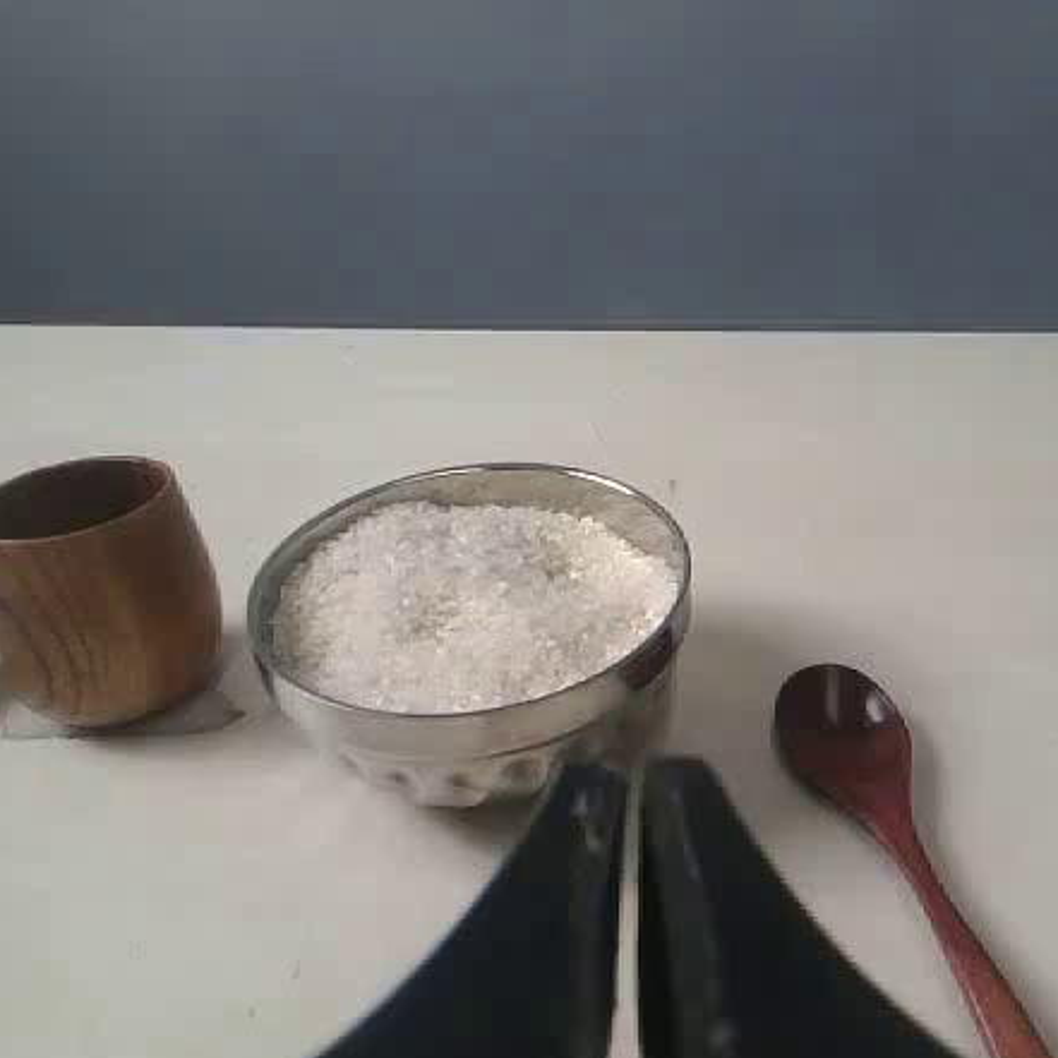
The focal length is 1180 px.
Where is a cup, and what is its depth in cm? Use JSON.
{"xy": [94, 581], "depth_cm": 37.5}
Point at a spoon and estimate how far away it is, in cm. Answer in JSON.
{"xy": [845, 742], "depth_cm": 37.4}
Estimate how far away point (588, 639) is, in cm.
35.2
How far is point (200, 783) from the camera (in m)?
0.391
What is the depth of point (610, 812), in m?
0.103
